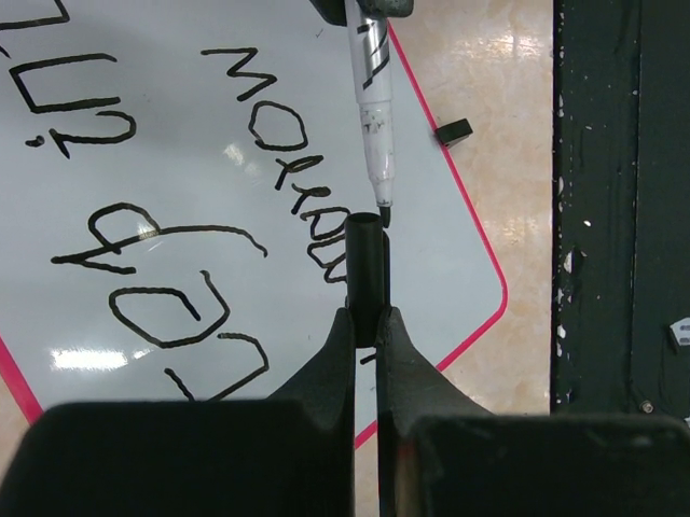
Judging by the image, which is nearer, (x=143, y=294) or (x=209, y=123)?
(x=143, y=294)

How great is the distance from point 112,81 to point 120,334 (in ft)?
0.400

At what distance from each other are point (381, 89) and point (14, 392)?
181mm

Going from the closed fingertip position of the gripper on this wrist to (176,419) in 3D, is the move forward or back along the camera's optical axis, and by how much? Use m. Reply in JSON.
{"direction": "back", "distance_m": 0.115}

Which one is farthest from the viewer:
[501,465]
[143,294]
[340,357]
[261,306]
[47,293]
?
[261,306]

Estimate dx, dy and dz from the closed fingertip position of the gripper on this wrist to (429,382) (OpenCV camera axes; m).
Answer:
(0.007, 0.003, -0.064)

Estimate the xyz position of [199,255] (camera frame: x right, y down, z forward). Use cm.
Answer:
(-7.2, -0.1, 23.7)

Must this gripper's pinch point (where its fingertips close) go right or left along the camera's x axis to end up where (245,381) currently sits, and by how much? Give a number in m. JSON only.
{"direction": "left", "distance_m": 0.058}

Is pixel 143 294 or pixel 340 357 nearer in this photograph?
pixel 340 357

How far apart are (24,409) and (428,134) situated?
29.2cm

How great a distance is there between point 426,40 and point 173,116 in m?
0.229

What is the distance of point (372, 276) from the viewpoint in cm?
13.6

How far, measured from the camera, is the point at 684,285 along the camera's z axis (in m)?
0.371

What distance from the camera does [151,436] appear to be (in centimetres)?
3.3

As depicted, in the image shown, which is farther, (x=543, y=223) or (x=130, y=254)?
(x=543, y=223)

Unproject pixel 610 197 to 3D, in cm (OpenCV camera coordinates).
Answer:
(22.1, -5.1, 37.3)

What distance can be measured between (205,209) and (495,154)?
24.8 centimetres

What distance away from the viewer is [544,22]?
0.364m

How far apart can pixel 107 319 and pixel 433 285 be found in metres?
0.200

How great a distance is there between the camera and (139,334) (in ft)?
0.704

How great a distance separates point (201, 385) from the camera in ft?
0.736

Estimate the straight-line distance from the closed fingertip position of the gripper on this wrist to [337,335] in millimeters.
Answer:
34

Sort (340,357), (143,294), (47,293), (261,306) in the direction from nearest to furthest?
(340,357) < (47,293) < (143,294) < (261,306)

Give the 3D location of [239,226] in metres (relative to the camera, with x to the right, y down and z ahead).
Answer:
(-0.056, -0.017, 0.252)

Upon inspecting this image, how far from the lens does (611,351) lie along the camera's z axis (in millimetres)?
387

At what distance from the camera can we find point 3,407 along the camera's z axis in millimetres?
459

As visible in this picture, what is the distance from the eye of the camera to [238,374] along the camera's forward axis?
235 mm
